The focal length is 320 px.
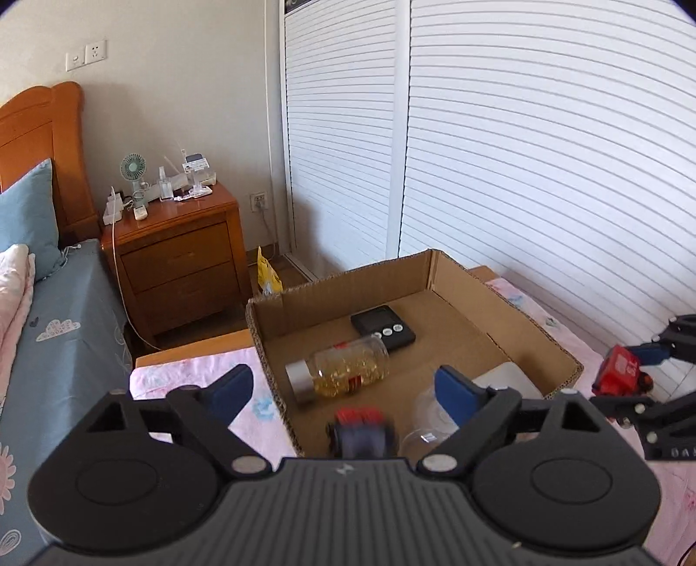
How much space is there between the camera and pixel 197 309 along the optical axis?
43.52 inches

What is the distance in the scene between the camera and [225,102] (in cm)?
110.8

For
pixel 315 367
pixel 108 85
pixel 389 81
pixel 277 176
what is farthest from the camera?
pixel 277 176

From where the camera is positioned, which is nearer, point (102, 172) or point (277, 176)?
point (102, 172)

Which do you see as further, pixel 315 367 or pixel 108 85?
pixel 108 85

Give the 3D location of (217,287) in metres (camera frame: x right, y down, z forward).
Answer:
(-0.457, -0.018, 1.109)

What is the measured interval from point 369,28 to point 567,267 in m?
0.753

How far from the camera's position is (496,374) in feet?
0.869

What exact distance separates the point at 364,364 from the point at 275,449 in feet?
0.380

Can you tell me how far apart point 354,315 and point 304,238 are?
1131 millimetres

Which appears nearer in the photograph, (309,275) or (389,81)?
(389,81)

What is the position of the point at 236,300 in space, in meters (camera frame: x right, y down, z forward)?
(-0.408, 0.030, 1.182)

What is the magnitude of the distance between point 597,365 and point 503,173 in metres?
0.373

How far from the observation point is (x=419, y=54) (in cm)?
54.9

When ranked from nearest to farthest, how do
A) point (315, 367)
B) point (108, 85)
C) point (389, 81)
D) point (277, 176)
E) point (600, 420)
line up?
point (600, 420) < point (315, 367) < point (389, 81) < point (108, 85) < point (277, 176)

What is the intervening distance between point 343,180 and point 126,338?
901 millimetres

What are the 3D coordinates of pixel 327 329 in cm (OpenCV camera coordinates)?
(-2.0, 4.4, 38.1)

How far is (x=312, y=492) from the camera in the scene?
52 millimetres

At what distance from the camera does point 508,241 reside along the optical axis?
0.565m

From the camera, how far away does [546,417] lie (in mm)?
72

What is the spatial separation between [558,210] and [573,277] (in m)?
0.118

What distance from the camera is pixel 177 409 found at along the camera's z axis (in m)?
0.078

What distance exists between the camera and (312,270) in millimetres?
1481
